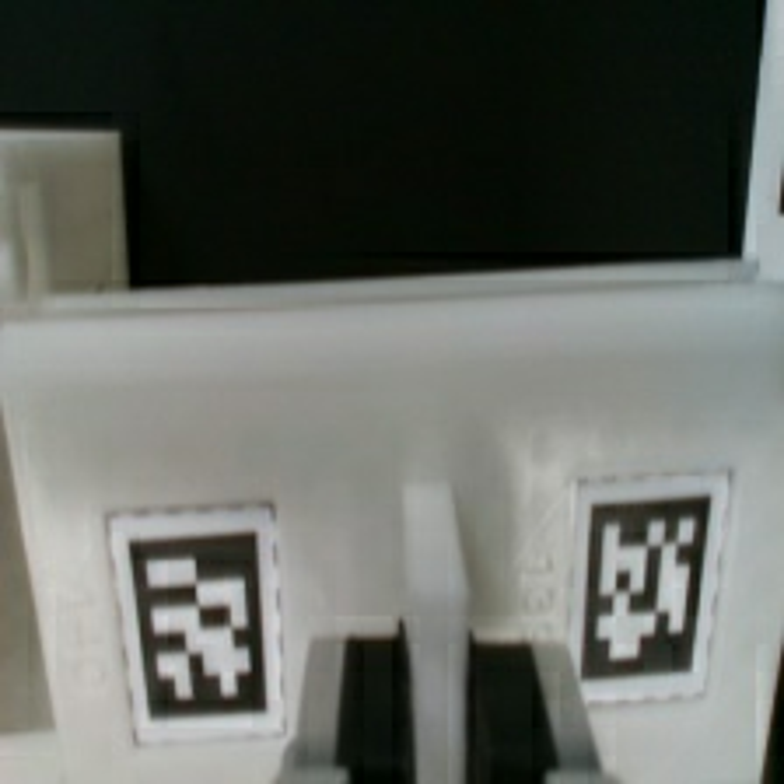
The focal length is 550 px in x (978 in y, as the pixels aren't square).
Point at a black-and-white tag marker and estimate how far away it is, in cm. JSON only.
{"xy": [201, 603], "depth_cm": 11.7}
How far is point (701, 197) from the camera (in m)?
0.160
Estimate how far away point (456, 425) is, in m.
0.112
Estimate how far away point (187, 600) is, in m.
0.117
